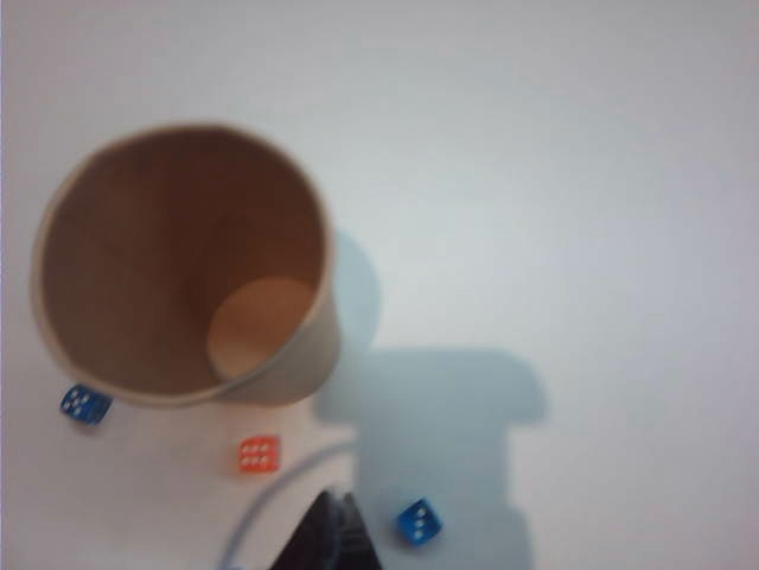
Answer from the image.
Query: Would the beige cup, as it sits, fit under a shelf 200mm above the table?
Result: Yes
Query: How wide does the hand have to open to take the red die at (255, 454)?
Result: I'd put it at 14mm.
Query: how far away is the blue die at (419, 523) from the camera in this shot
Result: Roughly 181mm.
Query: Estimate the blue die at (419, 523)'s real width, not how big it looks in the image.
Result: Just about 12mm.
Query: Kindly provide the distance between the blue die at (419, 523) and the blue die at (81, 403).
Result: Straight line: 130mm.
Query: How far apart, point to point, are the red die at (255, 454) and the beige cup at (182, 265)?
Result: Looks like 71mm.
